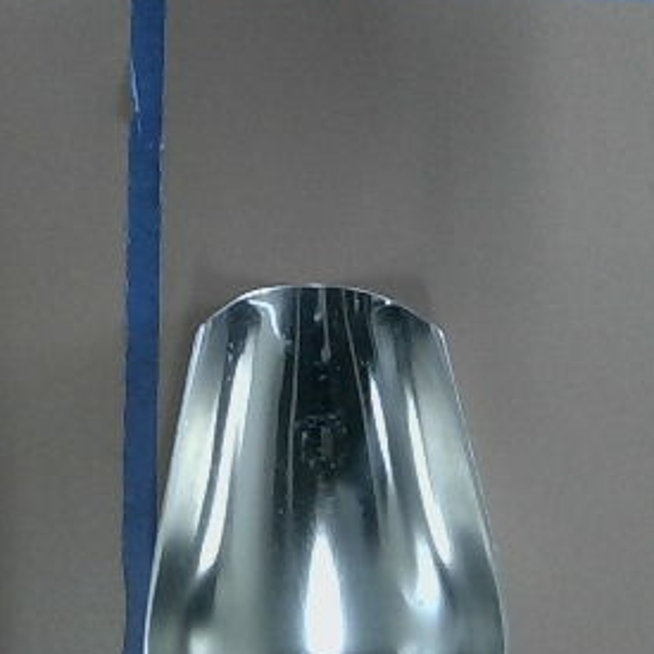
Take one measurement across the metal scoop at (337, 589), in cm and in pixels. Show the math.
Real size ≈ 10.1 cm
Edge pixels: (151, 589), (498, 589)
Size in the image = 498 − 151 = 347 px
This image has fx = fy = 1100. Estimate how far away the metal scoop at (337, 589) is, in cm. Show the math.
Distance = focal length × real size / size in the image = 1100 × 10.1 / 347 = 32.0 cm
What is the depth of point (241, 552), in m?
0.312
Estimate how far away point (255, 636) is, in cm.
31.1
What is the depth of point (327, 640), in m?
0.312
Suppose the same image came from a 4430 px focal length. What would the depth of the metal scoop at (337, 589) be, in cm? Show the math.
Distance = focal length × real size / size in the image = 4430 × 10.1 / 347 = 128.9 cm
